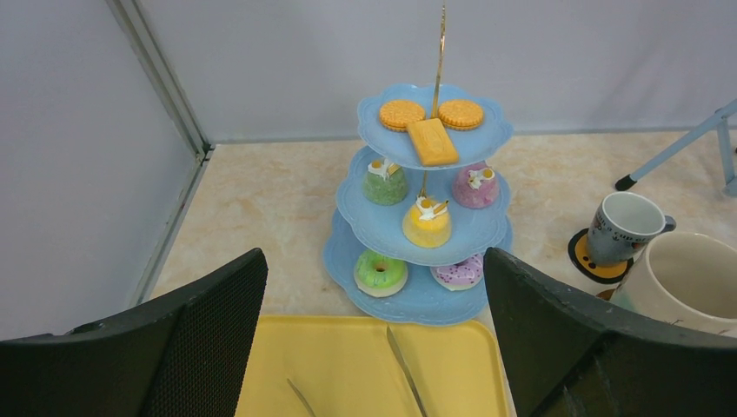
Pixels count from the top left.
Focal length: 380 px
How far off is the yellow tray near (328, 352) from the hand's fingertips? -> ~333 millimetres.
sideways offset the green donut near (380, 271) vs gripper -> Right: 7 millimetres.
How far ahead of the fingertips, in the direction they point, is the green donut near (380, 271)? -> ~166 millimetres.
